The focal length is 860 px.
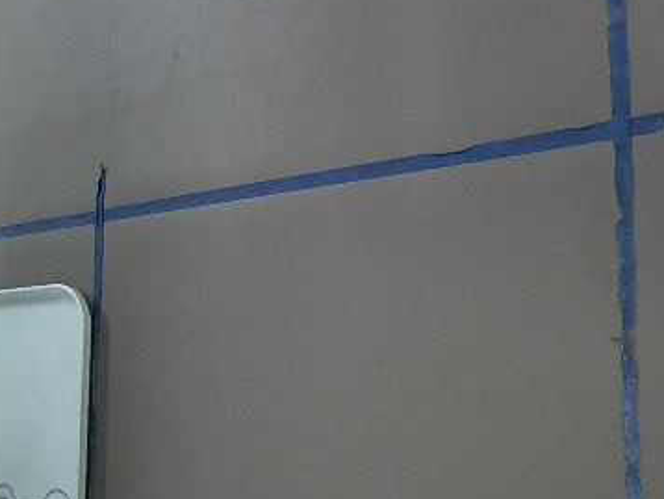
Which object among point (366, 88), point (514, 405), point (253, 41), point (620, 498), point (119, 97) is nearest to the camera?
point (620, 498)

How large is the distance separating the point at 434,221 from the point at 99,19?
1.175 ft

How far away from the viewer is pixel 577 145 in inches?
17.79

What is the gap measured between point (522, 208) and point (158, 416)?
0.299 metres

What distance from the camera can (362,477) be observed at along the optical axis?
0.499m

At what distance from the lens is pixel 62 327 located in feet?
2.207

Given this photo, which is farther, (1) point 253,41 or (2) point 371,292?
(1) point 253,41

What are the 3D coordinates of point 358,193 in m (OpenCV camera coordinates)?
(0.017, -0.034, 0.530)

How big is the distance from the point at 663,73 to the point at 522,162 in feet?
0.277

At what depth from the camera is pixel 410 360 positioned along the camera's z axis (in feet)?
1.614

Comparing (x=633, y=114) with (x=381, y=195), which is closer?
(x=633, y=114)

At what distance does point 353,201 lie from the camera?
532 millimetres

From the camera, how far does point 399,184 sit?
514 millimetres

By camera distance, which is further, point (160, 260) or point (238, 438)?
point (160, 260)

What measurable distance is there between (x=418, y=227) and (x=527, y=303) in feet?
0.272

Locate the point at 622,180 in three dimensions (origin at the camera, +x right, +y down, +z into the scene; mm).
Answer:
(149, -35, 435)

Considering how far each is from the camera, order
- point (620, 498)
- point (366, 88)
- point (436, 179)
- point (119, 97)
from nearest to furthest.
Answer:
point (620, 498), point (436, 179), point (366, 88), point (119, 97)

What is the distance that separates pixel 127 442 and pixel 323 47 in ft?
1.015

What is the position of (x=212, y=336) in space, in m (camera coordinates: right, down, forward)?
(-0.081, 0.059, 0.584)

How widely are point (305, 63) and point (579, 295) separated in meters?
0.243

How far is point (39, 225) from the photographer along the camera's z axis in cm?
71.0

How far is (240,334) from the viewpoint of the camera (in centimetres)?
57.0

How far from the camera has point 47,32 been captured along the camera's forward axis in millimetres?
737
